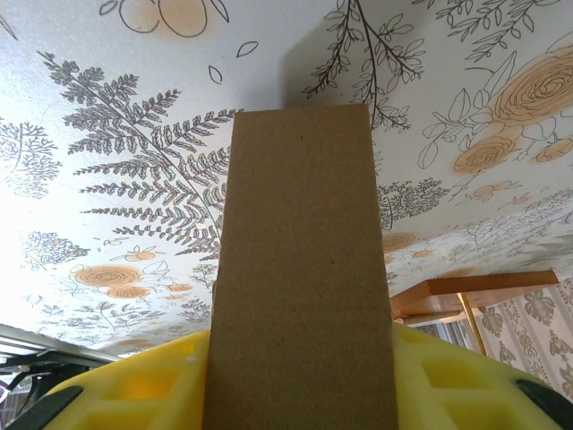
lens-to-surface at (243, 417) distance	2.8 inches
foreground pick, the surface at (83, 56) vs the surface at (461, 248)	The surface at (83, 56)
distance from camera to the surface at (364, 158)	3.5 inches
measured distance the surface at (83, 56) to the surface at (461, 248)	11.7 inches
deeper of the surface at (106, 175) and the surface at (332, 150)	The surface at (106, 175)
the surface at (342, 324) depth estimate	3.0 inches
